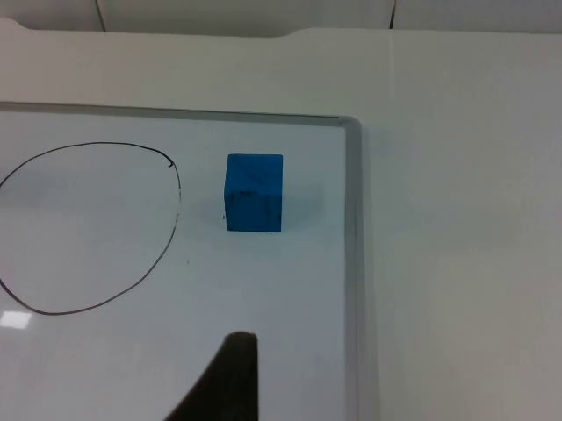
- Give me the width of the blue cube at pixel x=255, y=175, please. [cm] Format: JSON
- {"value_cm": 4.7}
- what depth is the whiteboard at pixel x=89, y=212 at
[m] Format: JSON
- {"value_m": 0.493}
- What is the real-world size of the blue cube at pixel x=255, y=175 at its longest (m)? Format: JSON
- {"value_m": 0.067}
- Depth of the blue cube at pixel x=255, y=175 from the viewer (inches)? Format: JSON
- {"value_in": 17.7}
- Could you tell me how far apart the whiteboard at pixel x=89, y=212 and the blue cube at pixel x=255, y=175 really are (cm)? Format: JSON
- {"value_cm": 16.2}
